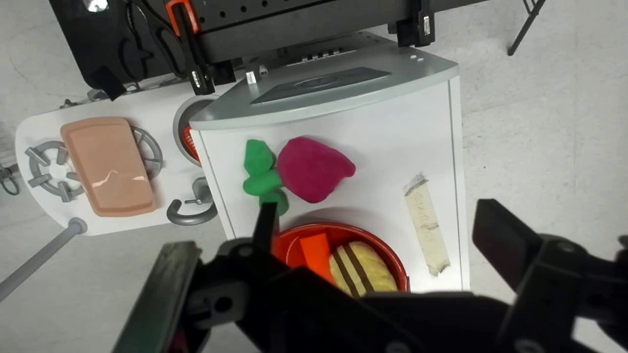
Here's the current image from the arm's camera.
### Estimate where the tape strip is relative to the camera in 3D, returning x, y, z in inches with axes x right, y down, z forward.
[4.6, 2.0, 14.8]

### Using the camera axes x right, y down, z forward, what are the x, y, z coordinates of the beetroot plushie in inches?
[0.0, -0.3, 12.3]

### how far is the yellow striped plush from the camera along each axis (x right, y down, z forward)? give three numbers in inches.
[1.8, 3.6, 13.7]

